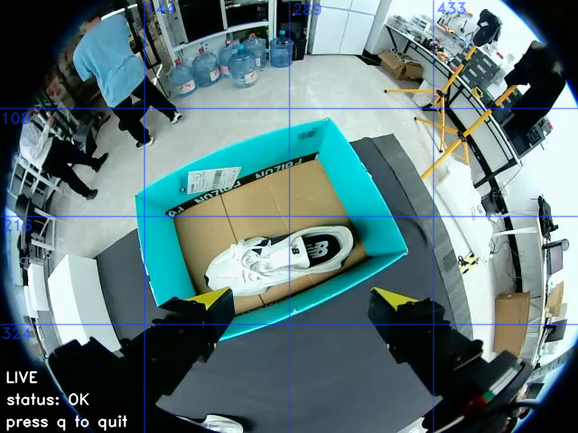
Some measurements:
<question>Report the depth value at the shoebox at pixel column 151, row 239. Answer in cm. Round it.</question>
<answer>approx. 26 cm</answer>
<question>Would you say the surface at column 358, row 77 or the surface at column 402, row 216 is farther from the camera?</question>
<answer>the surface at column 358, row 77</answer>
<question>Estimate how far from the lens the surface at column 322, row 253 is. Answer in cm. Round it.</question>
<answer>approx. 35 cm</answer>
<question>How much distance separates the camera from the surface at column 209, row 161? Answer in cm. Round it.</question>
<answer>approx. 29 cm</answer>
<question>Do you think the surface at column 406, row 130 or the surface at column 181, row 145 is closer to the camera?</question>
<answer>the surface at column 181, row 145</answer>
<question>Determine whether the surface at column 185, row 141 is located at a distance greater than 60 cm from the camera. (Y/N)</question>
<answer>Y</answer>
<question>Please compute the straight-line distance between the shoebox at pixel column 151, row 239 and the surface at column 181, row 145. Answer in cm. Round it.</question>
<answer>approx. 148 cm</answer>
